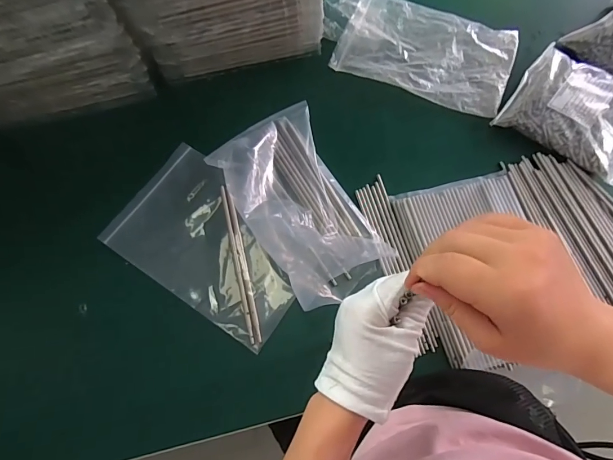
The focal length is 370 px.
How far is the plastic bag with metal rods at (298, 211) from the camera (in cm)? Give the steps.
Edges: (250, 127), (358, 290)
Actual size ~ 29.2 cm
Size in pixels = sqrt((358 - 250)**2 + (290 - 127)**2) = 196 px
Depth = focal length * actual size / size in pixels = 370 * 29.2 / 196 = 55.1 cm
